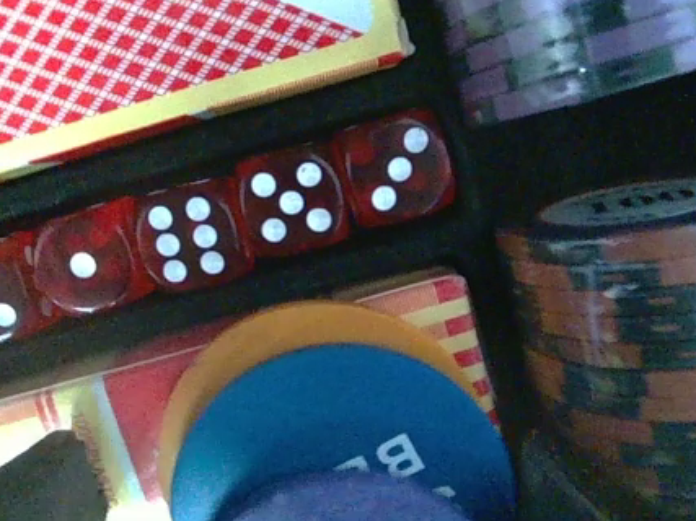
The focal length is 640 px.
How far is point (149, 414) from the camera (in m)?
0.096
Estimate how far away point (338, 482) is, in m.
0.073
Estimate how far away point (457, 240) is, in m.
0.098
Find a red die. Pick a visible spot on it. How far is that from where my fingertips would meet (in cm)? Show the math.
Where the fingertips would meet: pixel (301, 462), depth ~ 9.5 cm
Red die: pixel (396, 168), depth ~ 9.5 cm
Ahead = object depth - fingertip depth = 9.5 - 9.5 = 0.0 cm
Right of the fingertips ~ 1.4 cm
Down from the fingertips ~ -4.4 cm
Total distance = sqrt(ahead**2 + right**2 + down**2) = sqrt(0.0**2 + 1.4**2 + (-4.4)**2) = 4.6 cm
